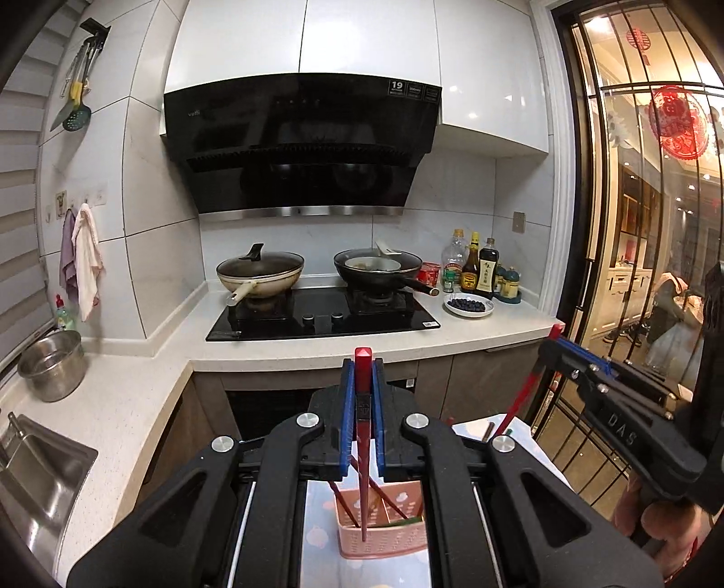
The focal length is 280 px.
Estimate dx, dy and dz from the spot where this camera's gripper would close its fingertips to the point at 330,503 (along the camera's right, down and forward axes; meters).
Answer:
(-0.055, 0.321, 0.241)

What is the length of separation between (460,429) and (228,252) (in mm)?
1131

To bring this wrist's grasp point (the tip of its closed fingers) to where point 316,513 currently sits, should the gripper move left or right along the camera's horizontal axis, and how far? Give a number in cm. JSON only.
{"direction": "left", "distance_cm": 7.6}

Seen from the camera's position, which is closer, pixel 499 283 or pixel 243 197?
pixel 243 197

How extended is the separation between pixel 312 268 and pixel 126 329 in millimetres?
830

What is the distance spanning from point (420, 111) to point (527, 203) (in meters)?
0.66

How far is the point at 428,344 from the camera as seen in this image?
0.79 metres

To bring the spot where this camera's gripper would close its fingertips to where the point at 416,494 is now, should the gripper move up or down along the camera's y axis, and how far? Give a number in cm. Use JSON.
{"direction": "down", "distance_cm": 24.0}

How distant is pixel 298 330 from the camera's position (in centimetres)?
84.9

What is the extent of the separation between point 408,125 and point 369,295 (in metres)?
0.61

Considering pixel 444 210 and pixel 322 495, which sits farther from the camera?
pixel 444 210

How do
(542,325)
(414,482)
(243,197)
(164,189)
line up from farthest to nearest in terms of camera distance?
(243,197)
(542,325)
(164,189)
(414,482)

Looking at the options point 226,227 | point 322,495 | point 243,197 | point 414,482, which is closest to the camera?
point 414,482

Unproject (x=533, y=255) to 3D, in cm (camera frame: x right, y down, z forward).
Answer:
(74.8, -16.7, 105.0)

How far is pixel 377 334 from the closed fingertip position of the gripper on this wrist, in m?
0.72

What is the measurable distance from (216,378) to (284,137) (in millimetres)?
749

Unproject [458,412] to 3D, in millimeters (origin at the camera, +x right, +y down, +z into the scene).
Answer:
(360, 445, 934)

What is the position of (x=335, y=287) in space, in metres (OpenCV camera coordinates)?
(-0.119, -0.025, 1.221)

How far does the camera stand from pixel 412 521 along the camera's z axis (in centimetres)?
23.5

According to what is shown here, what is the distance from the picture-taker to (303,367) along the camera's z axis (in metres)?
0.72

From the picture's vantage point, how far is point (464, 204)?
1.28m

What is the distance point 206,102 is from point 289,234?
0.68m

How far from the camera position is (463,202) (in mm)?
1272

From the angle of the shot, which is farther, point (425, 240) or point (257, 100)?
point (425, 240)

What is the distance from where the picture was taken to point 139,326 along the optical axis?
1.986ft

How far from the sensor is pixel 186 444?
21.71 inches

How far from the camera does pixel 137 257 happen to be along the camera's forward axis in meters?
0.59
